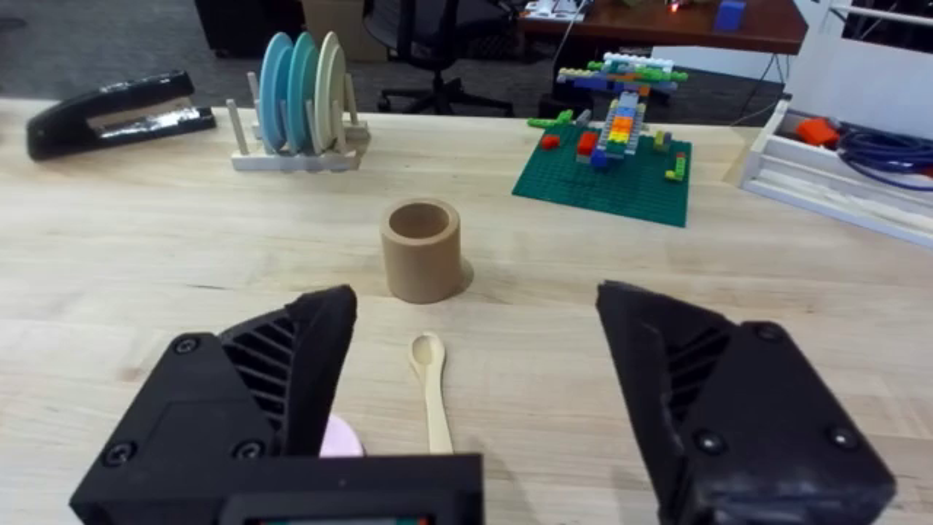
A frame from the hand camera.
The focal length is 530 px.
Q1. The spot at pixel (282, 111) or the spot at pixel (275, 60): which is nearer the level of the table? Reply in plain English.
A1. The spot at pixel (282, 111) is lower.

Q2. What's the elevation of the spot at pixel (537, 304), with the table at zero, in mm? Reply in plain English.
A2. It's 0 mm up.

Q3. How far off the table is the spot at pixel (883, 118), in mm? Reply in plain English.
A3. It's 56 mm up.

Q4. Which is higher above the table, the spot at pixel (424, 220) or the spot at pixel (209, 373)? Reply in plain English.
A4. The spot at pixel (209, 373) is higher.

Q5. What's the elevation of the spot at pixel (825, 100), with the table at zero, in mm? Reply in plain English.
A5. Its height is 61 mm.

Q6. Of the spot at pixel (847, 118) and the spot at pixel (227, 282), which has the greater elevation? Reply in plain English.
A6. It's the spot at pixel (847, 118).

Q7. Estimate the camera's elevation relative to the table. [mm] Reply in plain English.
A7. It's 288 mm up.

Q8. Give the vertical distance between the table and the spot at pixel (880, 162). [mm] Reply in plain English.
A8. Its height is 46 mm.

